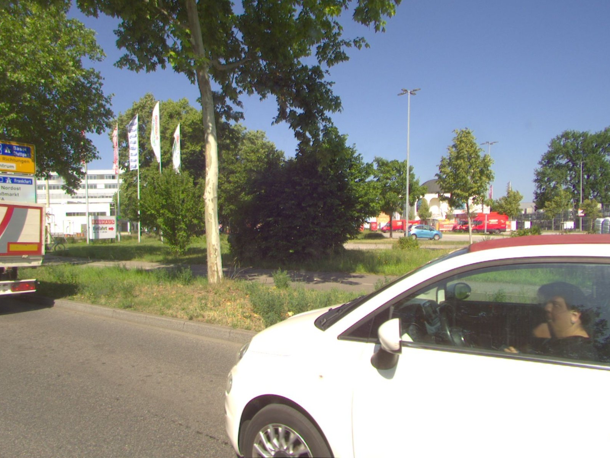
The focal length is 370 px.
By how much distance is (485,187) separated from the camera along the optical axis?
19.7 meters

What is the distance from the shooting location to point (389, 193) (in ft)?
112

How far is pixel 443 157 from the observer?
67.0ft

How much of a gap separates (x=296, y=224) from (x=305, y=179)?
170cm

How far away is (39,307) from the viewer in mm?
7954

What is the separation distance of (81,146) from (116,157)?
2411cm

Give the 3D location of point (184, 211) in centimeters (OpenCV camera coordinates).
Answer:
(-666, -92, 2043)

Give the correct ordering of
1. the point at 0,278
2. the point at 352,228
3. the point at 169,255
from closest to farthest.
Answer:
the point at 0,278 → the point at 352,228 → the point at 169,255

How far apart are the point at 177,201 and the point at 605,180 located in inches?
3730

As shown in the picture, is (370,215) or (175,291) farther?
(370,215)

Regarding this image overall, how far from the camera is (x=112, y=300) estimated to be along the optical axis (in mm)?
7685

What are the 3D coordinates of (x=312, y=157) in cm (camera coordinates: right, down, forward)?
(29, -262, 1446)

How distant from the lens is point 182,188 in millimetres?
21497

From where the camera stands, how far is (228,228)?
17.4 meters

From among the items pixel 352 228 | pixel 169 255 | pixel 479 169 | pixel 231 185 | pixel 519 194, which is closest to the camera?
pixel 352 228

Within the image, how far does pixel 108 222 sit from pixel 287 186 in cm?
2626

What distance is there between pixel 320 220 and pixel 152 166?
44899 mm

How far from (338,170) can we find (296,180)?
6.38 ft

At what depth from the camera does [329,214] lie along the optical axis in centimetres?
1622

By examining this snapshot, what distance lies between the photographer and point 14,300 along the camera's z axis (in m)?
8.68

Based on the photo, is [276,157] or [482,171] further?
[482,171]

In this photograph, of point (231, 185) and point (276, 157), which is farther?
point (231, 185)

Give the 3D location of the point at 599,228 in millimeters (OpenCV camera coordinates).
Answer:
(27297, -2, 35798)
